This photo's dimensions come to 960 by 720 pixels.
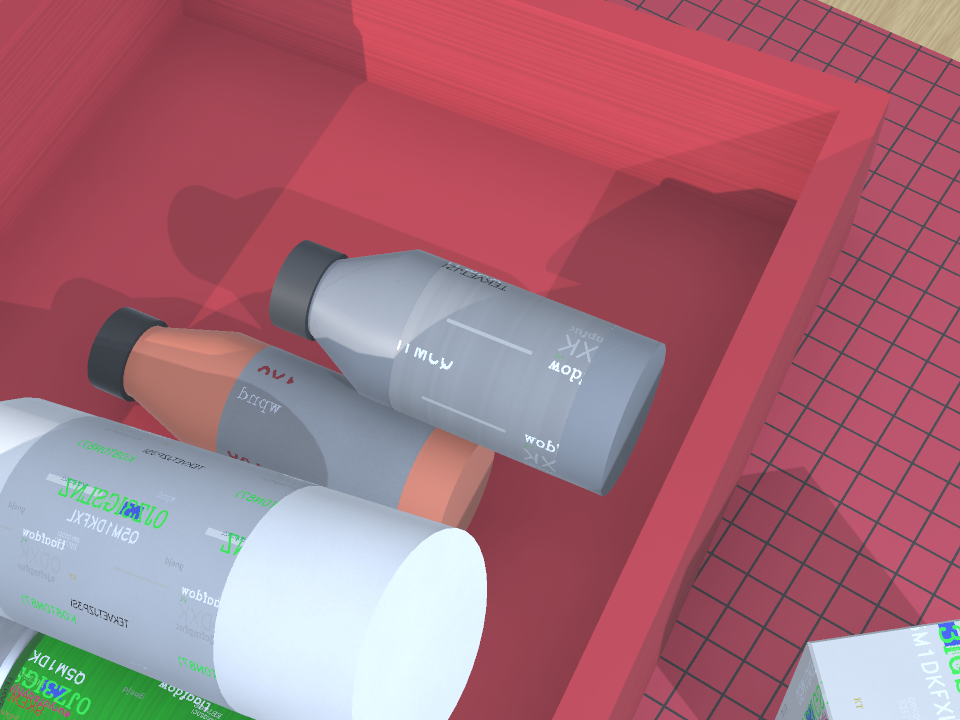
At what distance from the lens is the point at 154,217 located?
594mm

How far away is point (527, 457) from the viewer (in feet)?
1.547

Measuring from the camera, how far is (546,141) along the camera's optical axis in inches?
23.95

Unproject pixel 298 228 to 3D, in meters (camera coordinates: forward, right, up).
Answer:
(0.590, -0.069, 0.050)

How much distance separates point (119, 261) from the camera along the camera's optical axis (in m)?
0.584

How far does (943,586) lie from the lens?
0.511 metres

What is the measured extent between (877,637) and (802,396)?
0.499 feet

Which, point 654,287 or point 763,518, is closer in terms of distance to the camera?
point 763,518

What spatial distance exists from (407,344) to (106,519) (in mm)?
117

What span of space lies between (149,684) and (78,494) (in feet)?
0.216

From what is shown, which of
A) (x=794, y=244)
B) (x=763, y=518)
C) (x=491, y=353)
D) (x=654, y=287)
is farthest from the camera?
(x=654, y=287)

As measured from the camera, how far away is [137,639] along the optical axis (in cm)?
38.2

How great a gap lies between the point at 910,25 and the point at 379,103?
120.0 cm

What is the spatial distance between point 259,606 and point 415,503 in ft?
0.424

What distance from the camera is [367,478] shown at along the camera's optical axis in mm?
490

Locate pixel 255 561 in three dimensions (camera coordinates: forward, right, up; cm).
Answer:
(36.6, -5.3, -4.7)

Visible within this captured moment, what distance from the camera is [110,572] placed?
0.382 metres

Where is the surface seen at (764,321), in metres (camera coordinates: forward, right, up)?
(0.478, 0.087, 0.012)

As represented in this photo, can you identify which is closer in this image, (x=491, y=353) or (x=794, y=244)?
(x=491, y=353)

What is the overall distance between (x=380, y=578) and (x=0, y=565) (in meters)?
0.111

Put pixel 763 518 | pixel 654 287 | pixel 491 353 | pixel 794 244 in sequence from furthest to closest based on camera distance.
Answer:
pixel 654 287 > pixel 763 518 > pixel 794 244 > pixel 491 353

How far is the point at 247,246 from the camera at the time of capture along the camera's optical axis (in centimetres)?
58.6

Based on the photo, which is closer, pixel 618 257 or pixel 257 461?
pixel 257 461
